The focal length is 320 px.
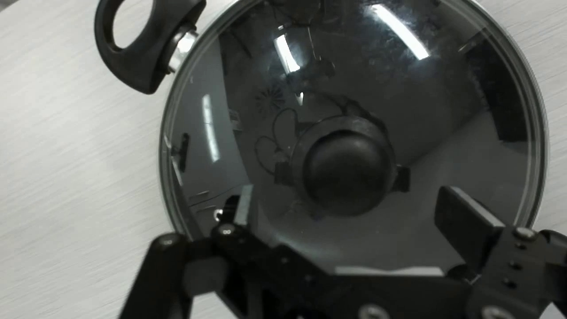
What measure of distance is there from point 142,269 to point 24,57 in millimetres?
385

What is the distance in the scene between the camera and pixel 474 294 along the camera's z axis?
8.0 centimetres

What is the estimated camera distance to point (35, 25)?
0.349m

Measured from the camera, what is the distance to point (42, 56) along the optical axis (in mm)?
353

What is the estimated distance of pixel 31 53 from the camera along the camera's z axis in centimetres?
35.4

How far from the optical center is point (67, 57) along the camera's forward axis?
1.149 ft

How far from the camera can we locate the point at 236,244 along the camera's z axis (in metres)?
0.107

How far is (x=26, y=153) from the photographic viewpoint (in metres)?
0.371

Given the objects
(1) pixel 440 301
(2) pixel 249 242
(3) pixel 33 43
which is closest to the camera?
(1) pixel 440 301

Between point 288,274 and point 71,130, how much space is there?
0.368 meters

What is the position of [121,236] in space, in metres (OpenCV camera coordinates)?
(-0.188, 0.086, 0.373)

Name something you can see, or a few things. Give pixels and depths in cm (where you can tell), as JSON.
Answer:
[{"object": "pot handle", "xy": [145, 58], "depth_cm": 23.6}, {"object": "lid", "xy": [434, 102]}]

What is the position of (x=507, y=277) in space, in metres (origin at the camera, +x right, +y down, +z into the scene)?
(0.060, 0.031, 0.088)

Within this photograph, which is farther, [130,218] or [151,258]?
[130,218]

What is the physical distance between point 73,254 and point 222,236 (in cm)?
36.4

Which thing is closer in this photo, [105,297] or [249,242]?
[249,242]

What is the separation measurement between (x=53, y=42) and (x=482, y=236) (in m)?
0.424

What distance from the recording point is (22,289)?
39.7 cm
